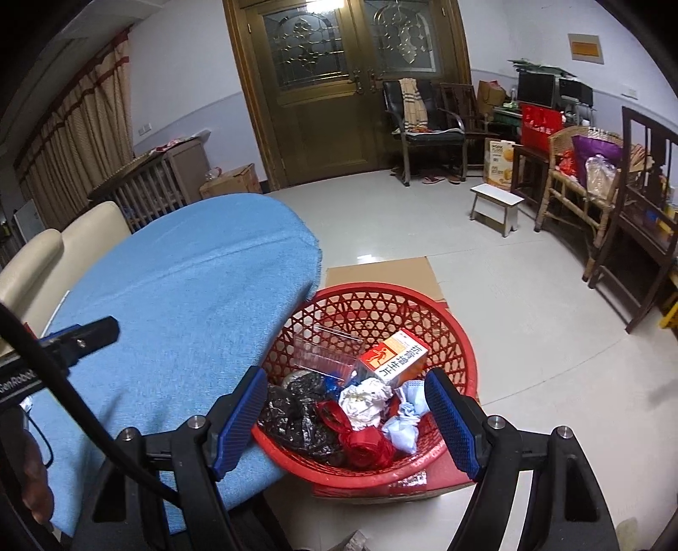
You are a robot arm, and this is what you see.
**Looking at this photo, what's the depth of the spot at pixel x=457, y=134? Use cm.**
It's about 165.4 centimeters away.

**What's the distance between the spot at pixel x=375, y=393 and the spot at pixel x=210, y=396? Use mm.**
I'd say 172 millimeters.

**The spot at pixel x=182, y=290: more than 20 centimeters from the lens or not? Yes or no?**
Yes.

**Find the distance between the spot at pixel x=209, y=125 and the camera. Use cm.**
Depth: 191.3 centimeters.

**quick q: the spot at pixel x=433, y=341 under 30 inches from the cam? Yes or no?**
Yes.

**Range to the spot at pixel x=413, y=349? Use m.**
The depth is 0.314 meters.

